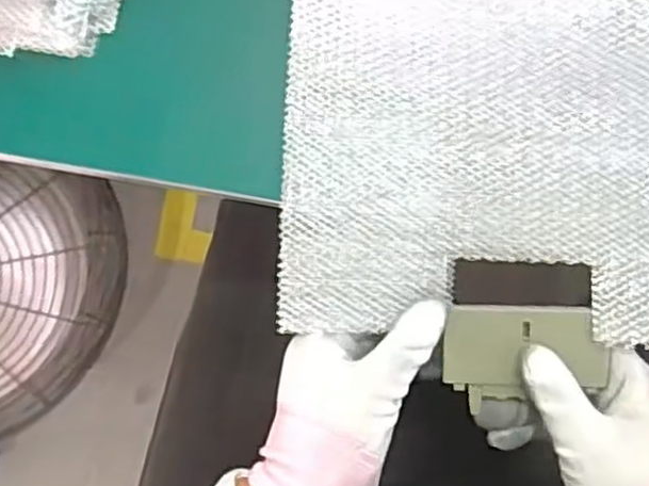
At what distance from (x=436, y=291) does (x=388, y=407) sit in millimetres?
64

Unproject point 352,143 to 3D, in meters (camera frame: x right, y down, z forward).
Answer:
(0.015, -0.052, 0.399)

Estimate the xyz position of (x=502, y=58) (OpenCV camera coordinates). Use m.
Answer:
(0.094, -0.098, 0.390)

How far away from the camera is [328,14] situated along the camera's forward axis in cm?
40.1

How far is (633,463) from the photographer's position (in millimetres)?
364

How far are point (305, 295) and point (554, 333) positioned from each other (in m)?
0.131

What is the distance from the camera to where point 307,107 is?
15.70 inches

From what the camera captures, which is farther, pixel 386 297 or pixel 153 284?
pixel 153 284

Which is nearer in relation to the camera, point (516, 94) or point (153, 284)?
point (516, 94)

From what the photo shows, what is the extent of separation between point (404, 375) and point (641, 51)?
0.212 m

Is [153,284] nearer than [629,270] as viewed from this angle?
No

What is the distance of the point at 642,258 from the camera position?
377 millimetres

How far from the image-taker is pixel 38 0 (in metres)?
0.384

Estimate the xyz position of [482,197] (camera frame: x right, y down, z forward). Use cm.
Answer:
(8.3, -2.4, 39.2)

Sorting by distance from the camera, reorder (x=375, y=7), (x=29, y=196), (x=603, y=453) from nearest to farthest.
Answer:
(x=603, y=453)
(x=375, y=7)
(x=29, y=196)

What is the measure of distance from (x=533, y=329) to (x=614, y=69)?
0.145 m

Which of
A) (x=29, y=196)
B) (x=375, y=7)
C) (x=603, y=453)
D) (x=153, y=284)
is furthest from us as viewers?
(x=153, y=284)

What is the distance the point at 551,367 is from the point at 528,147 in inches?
4.47

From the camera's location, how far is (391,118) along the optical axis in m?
0.398

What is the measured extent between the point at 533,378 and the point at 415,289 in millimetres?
76

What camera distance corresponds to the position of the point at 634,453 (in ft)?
1.200

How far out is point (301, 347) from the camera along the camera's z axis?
41.7cm

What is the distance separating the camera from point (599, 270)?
38.0 centimetres
